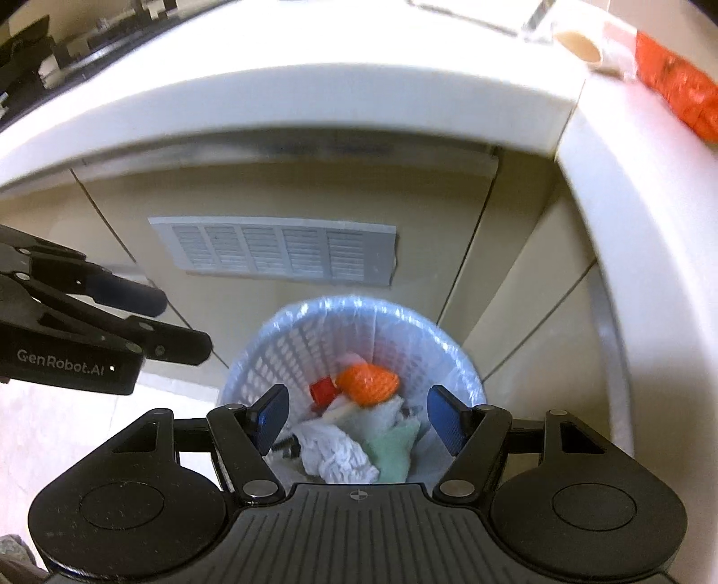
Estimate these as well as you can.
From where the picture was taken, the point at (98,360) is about 0.08 m away.
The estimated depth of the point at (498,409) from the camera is 0.09 m.
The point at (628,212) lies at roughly 0.09 m from the camera.
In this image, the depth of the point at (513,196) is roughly 0.20 m.
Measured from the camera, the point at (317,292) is 0.34 m away.
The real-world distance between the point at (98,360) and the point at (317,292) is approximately 0.26 m.
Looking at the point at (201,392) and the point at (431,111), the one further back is the point at (201,392).
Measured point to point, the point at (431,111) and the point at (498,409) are 0.14 m apart.
